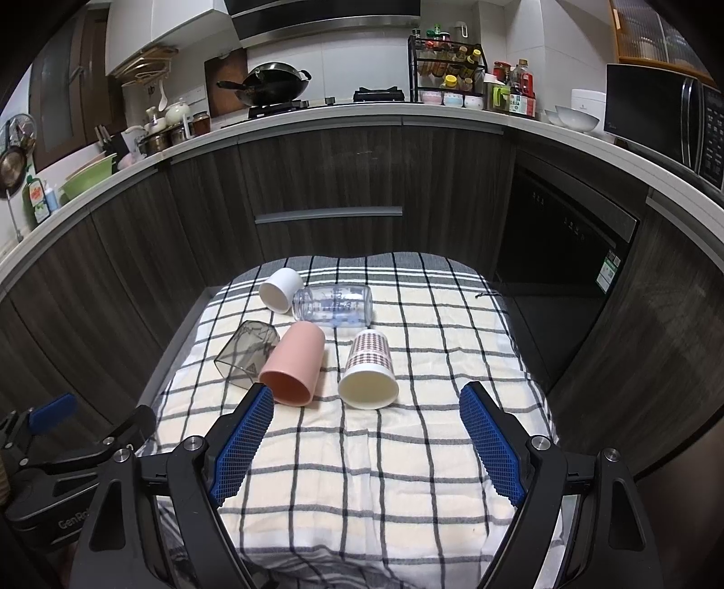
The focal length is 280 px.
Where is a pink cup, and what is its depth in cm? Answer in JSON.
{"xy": [290, 371], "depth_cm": 31.9}
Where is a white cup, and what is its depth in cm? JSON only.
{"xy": [277, 291], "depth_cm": 46.9}
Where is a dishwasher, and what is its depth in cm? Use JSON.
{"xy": [566, 238], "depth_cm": 56.0}
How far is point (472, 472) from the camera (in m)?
0.271
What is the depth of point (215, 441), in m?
0.074
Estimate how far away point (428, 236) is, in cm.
106.4
